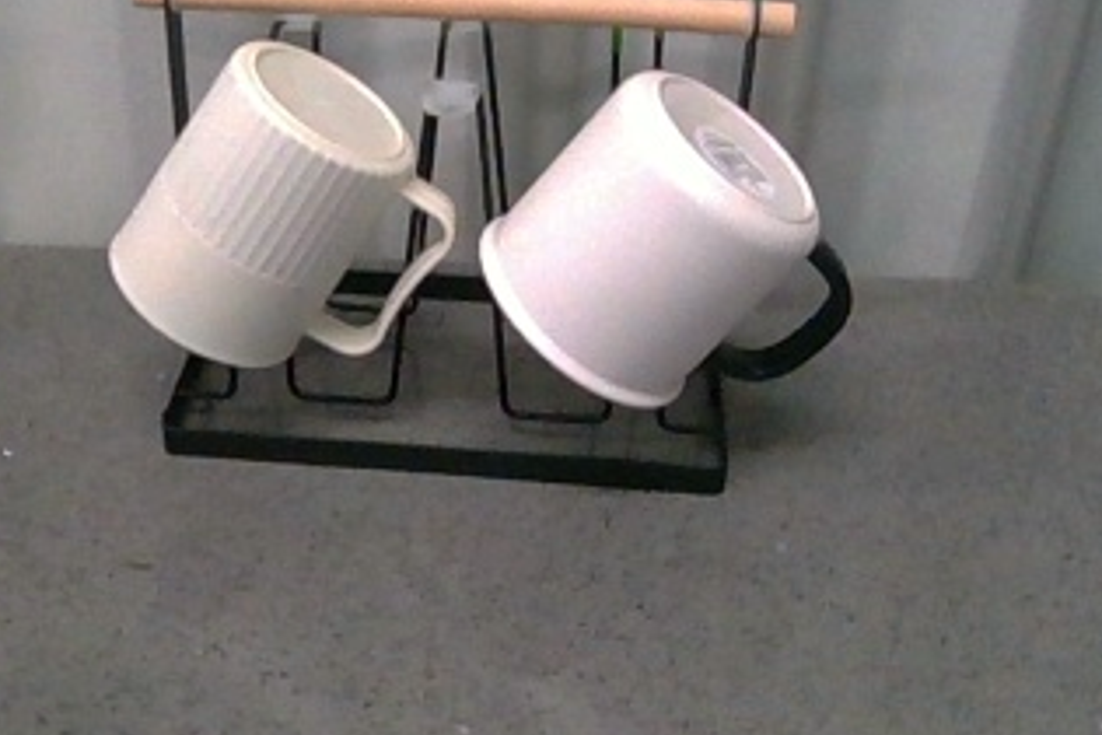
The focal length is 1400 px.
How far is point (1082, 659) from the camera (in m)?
0.467
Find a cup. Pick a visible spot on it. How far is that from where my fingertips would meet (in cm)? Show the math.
Where the fingertips would meet: pixel (510, 589), depth ≈ 10.0 cm
Cup: pixel (285, 169), depth ≈ 47.2 cm
Ahead = object depth - fingertip depth = 47.2 - 10.0 = 37.2 cm
Right of the fingertips ≈ -4.7 cm
Down from the fingertips ≈ -5.8 cm
Straight-line distance = √(ahead² + right² + down²) = √(37.2² + (-4.7)² + (-5.8)²) = 37.9 cm
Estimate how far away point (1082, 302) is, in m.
0.671
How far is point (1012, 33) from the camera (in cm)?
62.1
